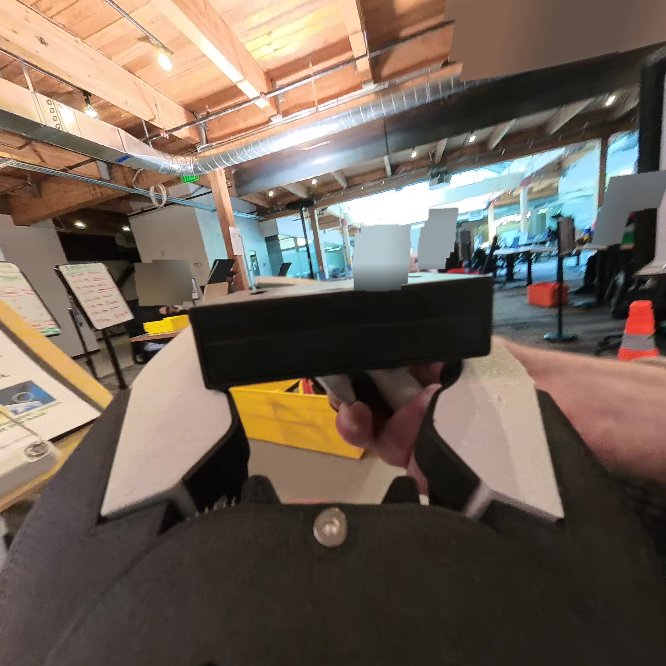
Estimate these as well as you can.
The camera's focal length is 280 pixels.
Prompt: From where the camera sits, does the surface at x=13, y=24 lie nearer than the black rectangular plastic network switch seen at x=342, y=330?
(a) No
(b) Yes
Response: (a)

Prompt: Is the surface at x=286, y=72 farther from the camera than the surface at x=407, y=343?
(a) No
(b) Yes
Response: (b)

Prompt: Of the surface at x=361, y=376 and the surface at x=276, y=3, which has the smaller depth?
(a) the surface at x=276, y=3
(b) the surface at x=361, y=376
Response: (b)

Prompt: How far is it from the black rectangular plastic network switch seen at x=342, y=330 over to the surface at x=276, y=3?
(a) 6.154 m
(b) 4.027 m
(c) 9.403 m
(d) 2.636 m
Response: (b)

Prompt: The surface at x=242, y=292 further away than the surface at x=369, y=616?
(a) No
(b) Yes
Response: (b)

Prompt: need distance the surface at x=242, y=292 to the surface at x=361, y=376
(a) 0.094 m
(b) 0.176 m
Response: (a)

